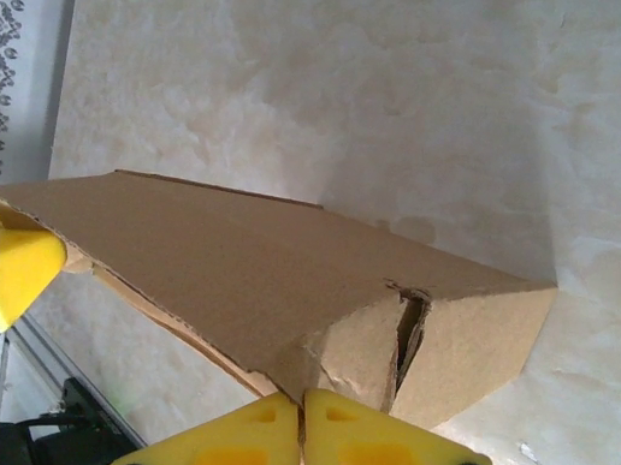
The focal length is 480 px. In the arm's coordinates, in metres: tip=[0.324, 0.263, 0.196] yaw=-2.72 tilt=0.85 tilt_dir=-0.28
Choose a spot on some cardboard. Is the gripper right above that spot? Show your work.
Cardboard: at (297, 296)
Spot straight below the gripper: (404, 376)
Offset right in the picture ≈ -0.008 m
Offset up in the picture ≈ 0.022 m
Picture right, in the arm's axes = (cos(yaw), sin(yaw)) = (cos(-2.72), sin(-2.72)) = (-0.912, -0.409)
Picture up, in the arm's axes = (-sin(yaw), cos(yaw)) = (0.409, -0.912)
Move = offset right × picture right + offset up × picture up = -0.008 × (-0.912, -0.409) + 0.022 × (0.409, -0.912) = (0.016, -0.017) m
Target = tip + move = (0.324, 0.263) + (0.016, -0.017) = (0.340, 0.246) m
Length of the move = √(0.016² + (-0.017)²) = 0.023 m
Lined up (within 0.02 m)? 0.023 ≥ 0.02, so no
